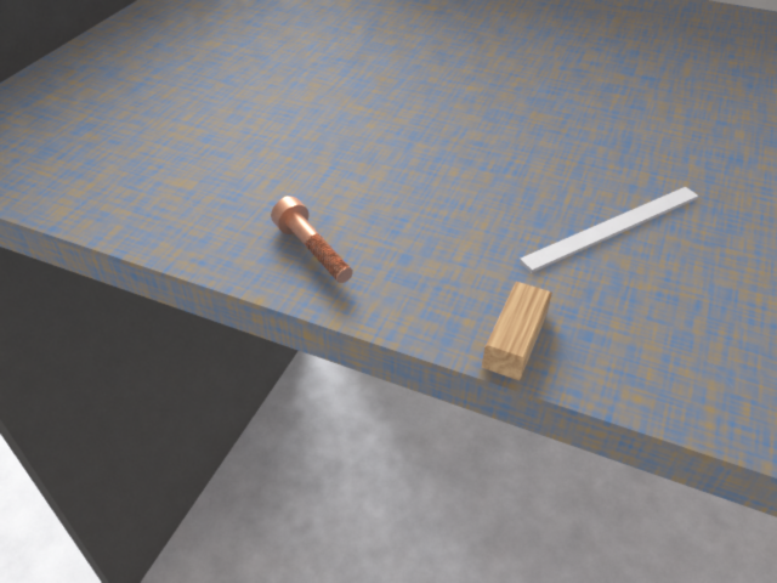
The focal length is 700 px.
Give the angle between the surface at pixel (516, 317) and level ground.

~0°

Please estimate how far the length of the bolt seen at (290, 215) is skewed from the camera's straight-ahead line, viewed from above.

~35°

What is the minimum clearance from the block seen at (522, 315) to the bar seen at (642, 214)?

~3.0 centimetres

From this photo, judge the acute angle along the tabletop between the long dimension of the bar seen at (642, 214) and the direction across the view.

~31°

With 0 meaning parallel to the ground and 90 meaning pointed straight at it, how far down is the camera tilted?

~45°

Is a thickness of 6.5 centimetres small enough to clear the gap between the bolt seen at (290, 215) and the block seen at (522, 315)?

yes

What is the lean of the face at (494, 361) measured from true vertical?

~0°

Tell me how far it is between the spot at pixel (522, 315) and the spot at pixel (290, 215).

~16.6 centimetres

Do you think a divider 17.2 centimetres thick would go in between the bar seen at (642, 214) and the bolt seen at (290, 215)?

no

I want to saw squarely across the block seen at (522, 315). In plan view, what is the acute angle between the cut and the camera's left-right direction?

~24°

